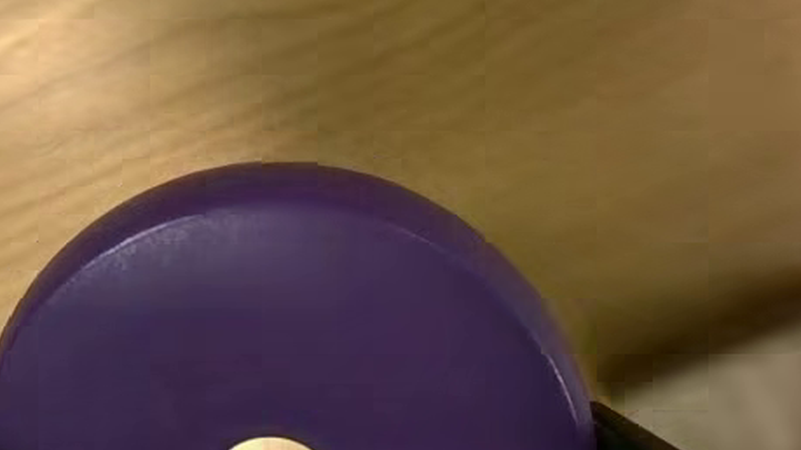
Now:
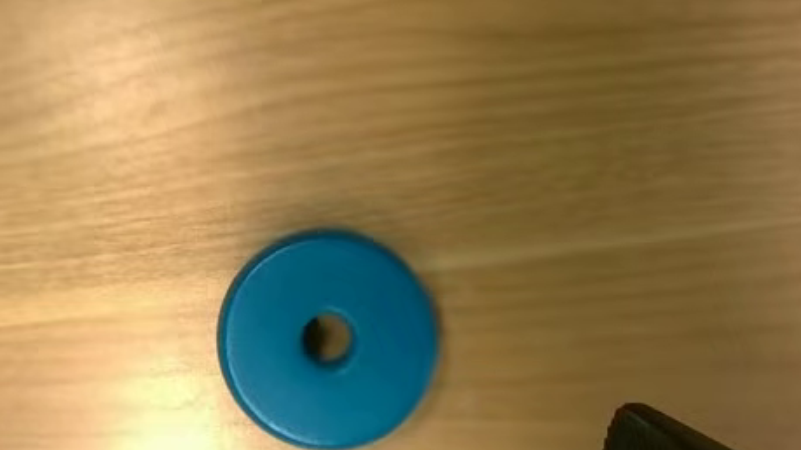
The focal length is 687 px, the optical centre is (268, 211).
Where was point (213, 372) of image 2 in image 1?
out of view
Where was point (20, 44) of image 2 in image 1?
out of view
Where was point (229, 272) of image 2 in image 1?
out of view
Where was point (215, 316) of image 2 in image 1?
out of view
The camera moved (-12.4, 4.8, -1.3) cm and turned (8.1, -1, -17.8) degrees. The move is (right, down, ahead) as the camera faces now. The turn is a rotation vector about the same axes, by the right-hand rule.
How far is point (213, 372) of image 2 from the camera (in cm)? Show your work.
Same point in image 1: out of view, so can't triangulate
Estimated depth ≈ 22.5 cm
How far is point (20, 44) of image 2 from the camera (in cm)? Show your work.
Same point in image 1: out of view, so can't triangulate
Estimated depth ≈ 23.9 cm
